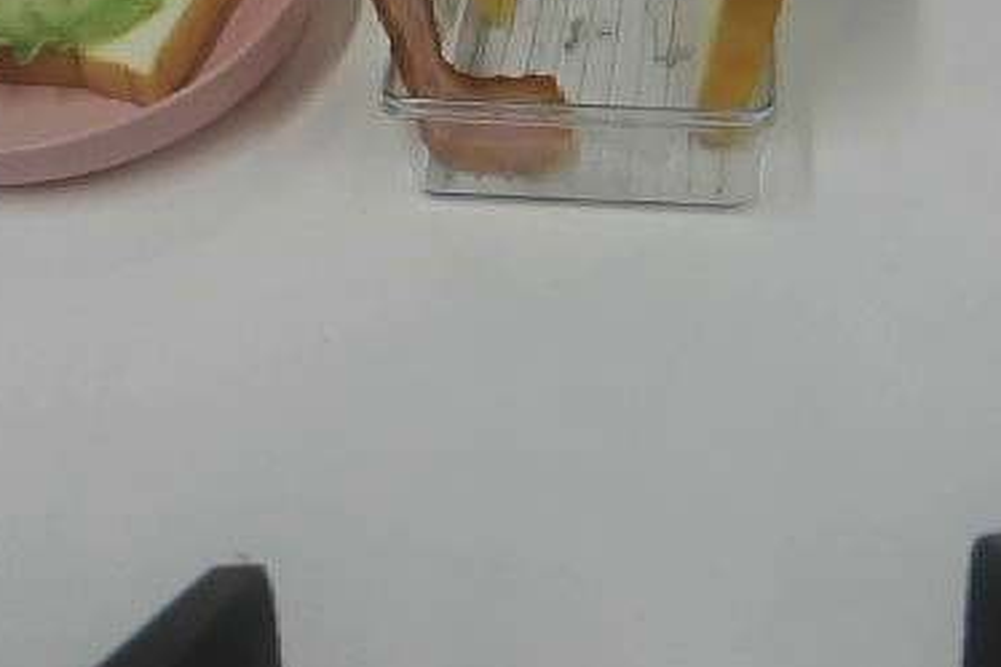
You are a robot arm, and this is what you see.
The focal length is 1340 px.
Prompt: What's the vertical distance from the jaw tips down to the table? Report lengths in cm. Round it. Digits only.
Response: 24

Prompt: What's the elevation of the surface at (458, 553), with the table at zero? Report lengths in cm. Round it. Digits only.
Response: 0

